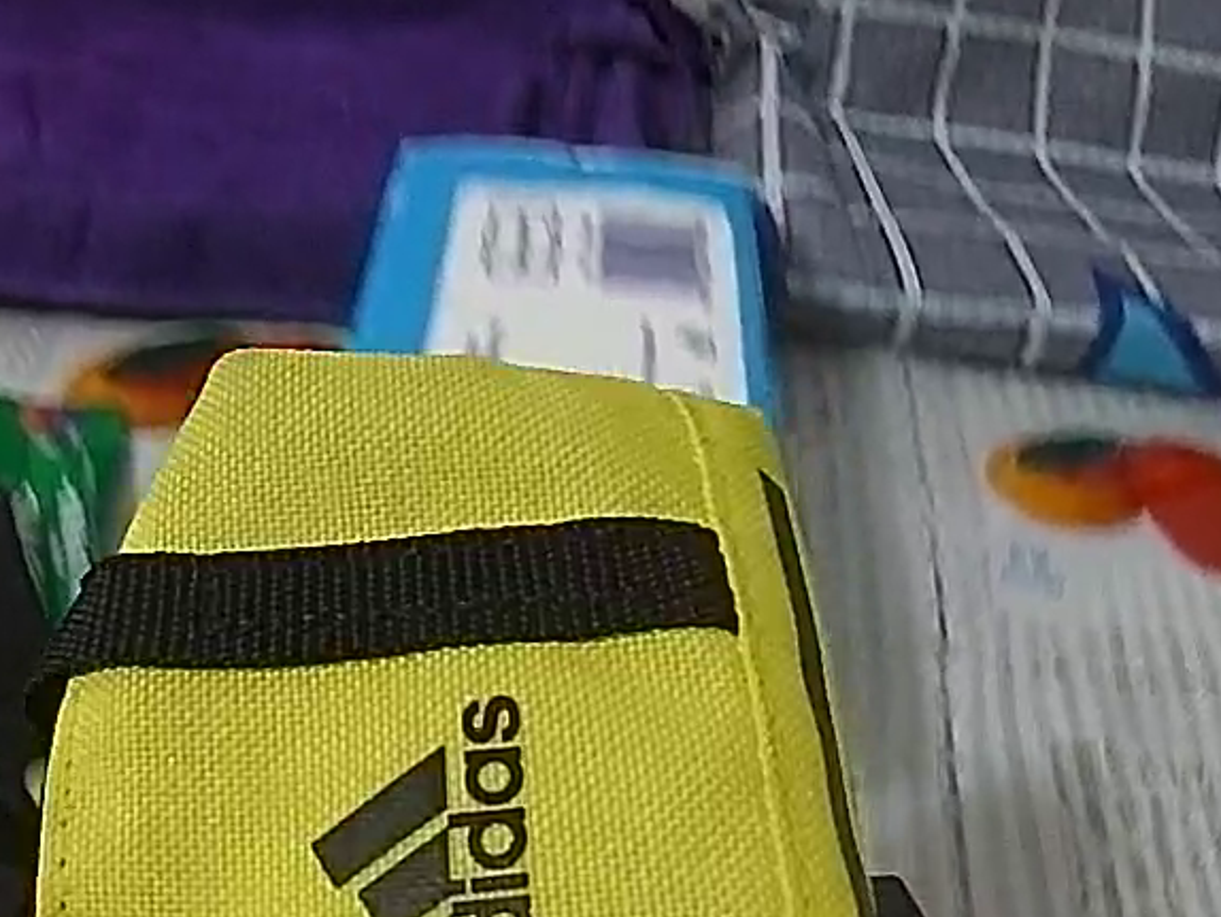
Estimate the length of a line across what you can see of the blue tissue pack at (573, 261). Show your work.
Physical span ≈ 9.1 cm
Endpoints: (373, 226), (773, 297)
Span in pixels = √((773 - 373)² + (297 - 226)²) = 406 px
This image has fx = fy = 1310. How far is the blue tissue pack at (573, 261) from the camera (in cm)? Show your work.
Depth = focal length · physical span / span in pixels = 1310 · 9.1 / 406 = 29.4 cm
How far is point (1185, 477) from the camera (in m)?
0.32
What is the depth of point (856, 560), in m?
0.30
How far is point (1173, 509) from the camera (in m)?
0.31
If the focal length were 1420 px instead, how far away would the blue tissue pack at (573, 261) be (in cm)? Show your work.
Depth = focal length · physical span / span in pixels = 1420 · 9.1 / 406 = 31.8 cm
